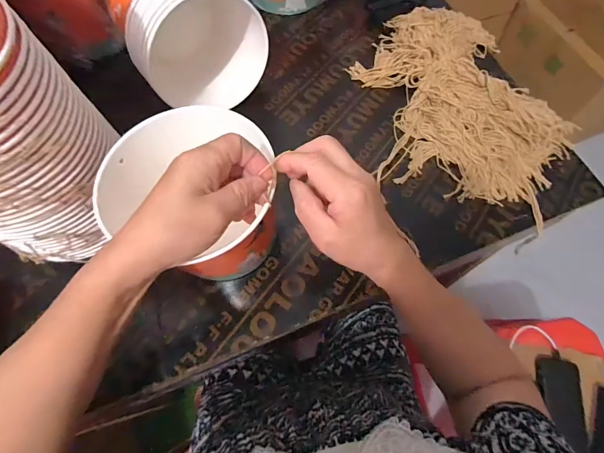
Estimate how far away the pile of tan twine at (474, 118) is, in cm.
52.0
